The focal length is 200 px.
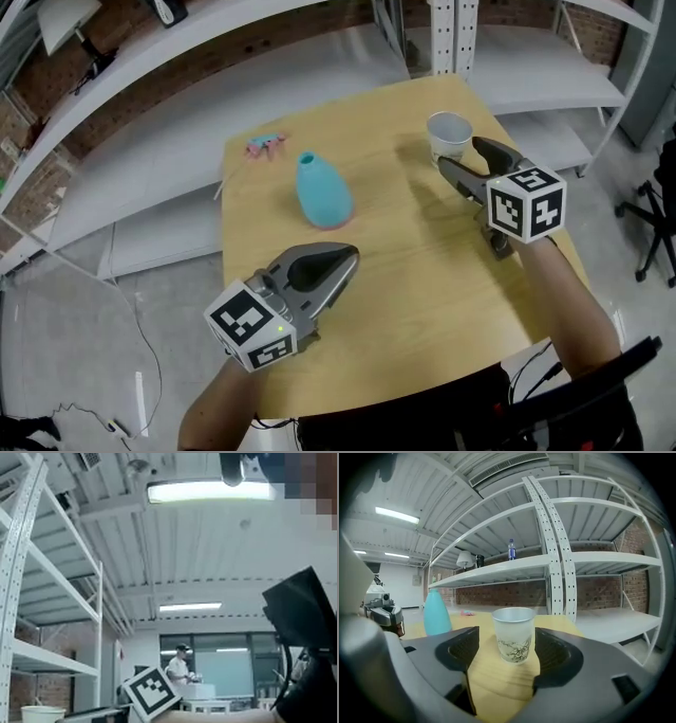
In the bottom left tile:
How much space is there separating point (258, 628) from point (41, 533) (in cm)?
574.9

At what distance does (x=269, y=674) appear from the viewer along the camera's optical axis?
196.70 inches

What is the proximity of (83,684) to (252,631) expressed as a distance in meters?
4.899

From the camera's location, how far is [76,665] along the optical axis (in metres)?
0.932

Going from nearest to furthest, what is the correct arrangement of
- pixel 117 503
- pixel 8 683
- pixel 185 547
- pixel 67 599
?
pixel 8 683, pixel 67 599, pixel 117 503, pixel 185 547

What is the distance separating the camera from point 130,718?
0.733ft

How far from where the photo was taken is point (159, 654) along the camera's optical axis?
5.179 meters

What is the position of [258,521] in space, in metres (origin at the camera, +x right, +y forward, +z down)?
(1.198, 2.811, -0.904)

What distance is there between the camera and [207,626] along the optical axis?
18.240ft

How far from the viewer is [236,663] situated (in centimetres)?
521.1

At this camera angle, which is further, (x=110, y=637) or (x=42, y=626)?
(x=110, y=637)

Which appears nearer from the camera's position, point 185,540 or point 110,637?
point 185,540

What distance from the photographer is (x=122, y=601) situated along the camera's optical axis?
440.3 centimetres

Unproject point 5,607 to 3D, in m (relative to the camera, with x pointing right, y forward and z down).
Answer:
(-0.496, 0.490, 0.023)

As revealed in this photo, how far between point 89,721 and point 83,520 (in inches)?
90.24

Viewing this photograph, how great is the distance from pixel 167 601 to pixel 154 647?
1.447 meters

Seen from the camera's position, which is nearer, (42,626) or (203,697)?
(42,626)

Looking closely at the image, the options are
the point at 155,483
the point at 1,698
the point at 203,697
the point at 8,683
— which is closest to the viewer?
the point at 1,698

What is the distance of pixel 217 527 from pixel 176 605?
1.776 meters

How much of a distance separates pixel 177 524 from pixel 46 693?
2552 mm

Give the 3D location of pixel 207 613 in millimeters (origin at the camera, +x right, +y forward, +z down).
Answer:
(1062, 5571, 653)

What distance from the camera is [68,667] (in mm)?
840

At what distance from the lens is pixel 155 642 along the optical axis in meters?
5.276
